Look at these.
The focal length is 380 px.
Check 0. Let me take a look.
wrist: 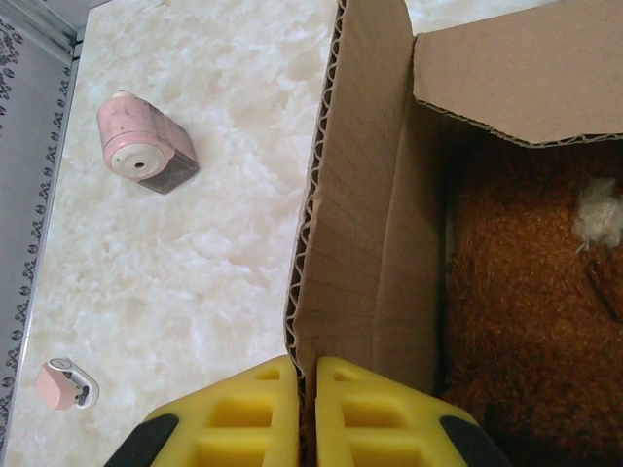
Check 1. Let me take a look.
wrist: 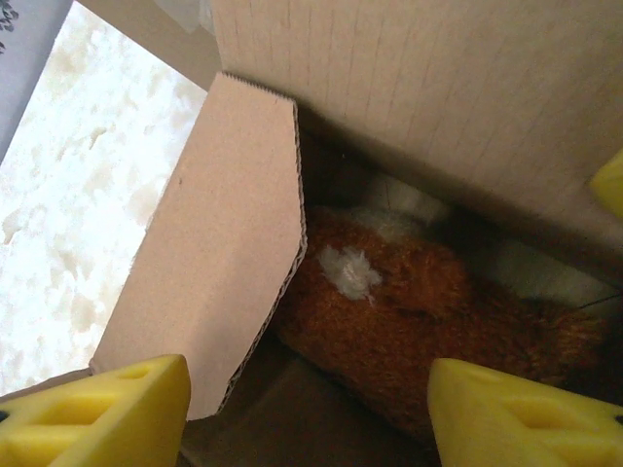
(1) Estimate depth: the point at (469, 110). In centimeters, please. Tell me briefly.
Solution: Estimated at 9.3 cm.
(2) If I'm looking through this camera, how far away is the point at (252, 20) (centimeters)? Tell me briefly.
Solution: Estimated at 11.2 cm.
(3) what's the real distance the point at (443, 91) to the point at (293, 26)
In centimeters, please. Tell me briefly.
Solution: Roughly 4.5 cm.
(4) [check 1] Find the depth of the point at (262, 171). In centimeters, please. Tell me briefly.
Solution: Roughly 11.4 cm from the viewpoint.
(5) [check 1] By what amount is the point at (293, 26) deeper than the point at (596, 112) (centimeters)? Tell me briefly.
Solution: 2.7 cm, approximately.
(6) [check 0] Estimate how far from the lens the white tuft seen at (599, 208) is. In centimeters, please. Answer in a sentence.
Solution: That's 20.4 cm.
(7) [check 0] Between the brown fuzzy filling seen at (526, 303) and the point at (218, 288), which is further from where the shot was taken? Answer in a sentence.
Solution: The point at (218, 288) sits farther back.
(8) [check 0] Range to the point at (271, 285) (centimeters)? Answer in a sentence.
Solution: It's roughly 34.2 cm from the lens.
